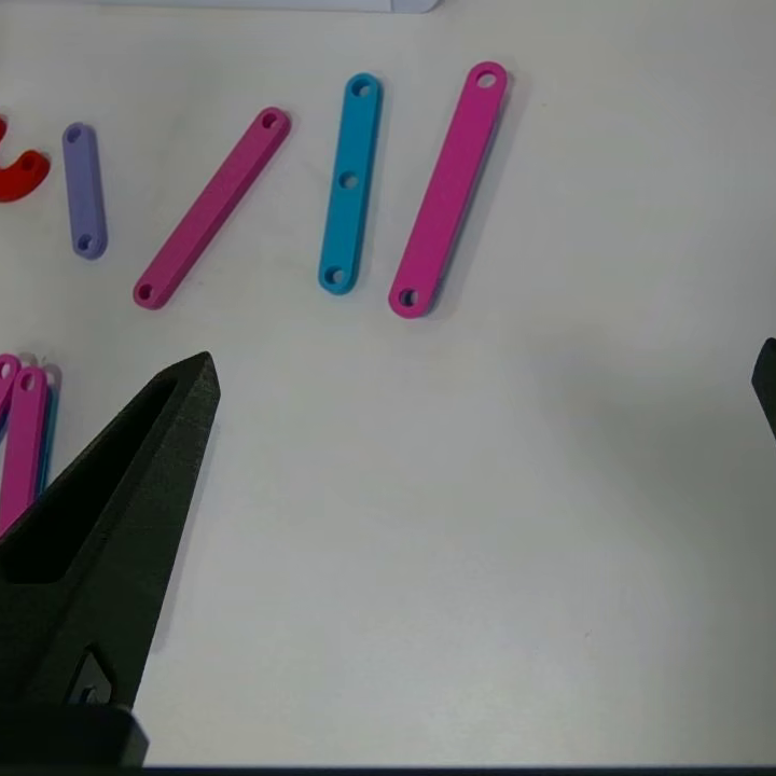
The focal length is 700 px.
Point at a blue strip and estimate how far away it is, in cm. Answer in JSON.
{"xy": [348, 201], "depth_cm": 35.0}
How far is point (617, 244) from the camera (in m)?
0.315
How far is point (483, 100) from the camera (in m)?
0.334
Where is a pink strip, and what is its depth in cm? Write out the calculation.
Pixel: (267, 133)
Edge pixels: (141, 306), (281, 111)
Span in the image = sqrt((281 - 141)^2 + (306 - 111)^2) = 240 px
True span: about 12.9 cm
Depth = focal length * true span / span in the image = 700 * 12.9 / 240 = 37.6 cm
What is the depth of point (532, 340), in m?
0.317
